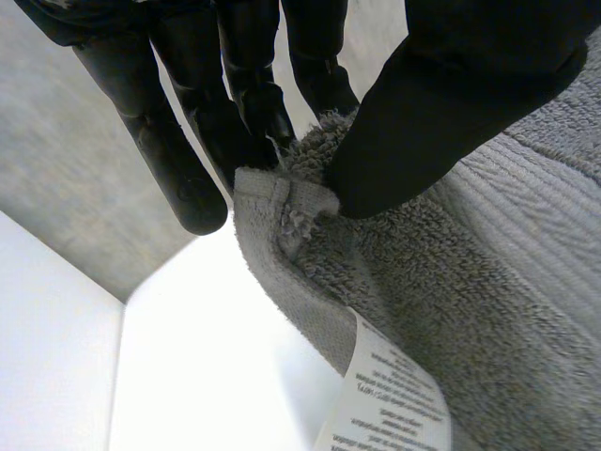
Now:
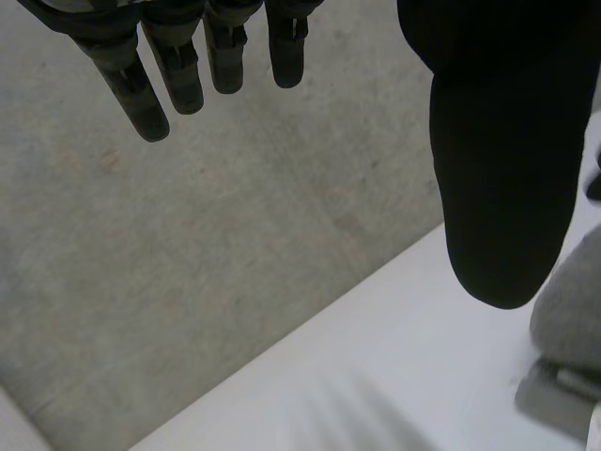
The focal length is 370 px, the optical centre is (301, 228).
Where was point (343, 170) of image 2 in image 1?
out of view
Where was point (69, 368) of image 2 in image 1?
[84, 207]
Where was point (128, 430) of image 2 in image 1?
[151, 256]
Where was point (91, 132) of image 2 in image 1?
out of view
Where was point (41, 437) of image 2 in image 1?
[75, 266]
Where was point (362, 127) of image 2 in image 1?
out of view
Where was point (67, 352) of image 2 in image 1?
[77, 192]
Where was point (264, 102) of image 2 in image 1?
out of view
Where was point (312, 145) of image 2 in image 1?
out of view
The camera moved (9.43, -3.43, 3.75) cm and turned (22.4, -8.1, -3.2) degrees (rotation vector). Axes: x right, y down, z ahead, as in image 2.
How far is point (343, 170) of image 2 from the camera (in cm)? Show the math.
In image 1: out of view, so can't triangulate
Depth by eye ≈ 67.0 cm
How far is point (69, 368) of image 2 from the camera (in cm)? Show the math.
In image 1: (84, 207)
Lens distortion: small
With the camera's turn undone = (84, 207) rotated by (-22.4, 8.1, 3.2) degrees = (139, 342)
Parallax in x = 139 − 69 = 70 px
Pixels from centre = 139 − 301 = -162 px
Depth = (focal length × move right − pixels from centre × move ahead) / parallax = (370 × 9.43 − (-162) × 3.75) / 70 = (3489.1 − (-607.5)) / 70 = 4096.6 / 70 = 58.5 cm
